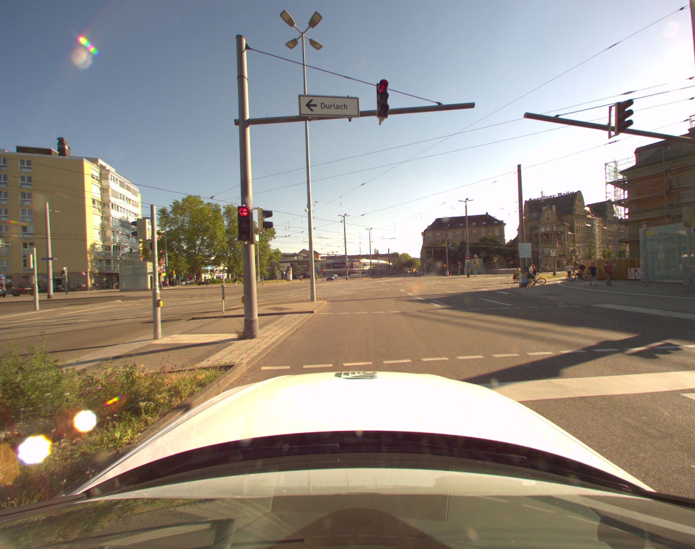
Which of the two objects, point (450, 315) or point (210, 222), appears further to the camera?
point (210, 222)

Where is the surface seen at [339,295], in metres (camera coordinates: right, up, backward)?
(-0.89, -1.56, -18.16)

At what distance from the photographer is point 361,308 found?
11.7 metres

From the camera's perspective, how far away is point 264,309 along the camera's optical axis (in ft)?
36.3

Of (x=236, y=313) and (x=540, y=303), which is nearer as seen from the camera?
(x=236, y=313)

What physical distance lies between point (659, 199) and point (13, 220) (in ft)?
283

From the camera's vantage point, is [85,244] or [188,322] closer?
[188,322]

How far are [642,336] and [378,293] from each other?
1392cm

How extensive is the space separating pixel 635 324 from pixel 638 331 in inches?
47.9

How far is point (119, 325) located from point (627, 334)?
14924 millimetres

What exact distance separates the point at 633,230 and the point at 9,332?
44.2m

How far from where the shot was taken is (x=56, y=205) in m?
44.1

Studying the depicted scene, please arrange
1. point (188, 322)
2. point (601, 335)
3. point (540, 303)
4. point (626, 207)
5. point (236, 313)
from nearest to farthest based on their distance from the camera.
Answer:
point (601, 335) → point (188, 322) → point (236, 313) → point (540, 303) → point (626, 207)

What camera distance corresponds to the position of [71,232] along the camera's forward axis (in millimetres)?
44575

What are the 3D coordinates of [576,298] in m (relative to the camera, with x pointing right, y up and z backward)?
(11.87, -1.35, -13.74)

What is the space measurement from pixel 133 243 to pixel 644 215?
84589 mm

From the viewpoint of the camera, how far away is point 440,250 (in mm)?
77413

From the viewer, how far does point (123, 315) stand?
11698mm

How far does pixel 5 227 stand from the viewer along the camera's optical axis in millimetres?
42186

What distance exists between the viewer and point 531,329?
22.6 feet

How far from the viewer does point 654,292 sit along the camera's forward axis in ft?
45.8

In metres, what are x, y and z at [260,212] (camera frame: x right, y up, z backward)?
(-2.25, 1.44, -6.35)

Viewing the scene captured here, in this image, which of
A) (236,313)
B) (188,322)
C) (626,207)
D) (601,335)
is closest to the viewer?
(601,335)
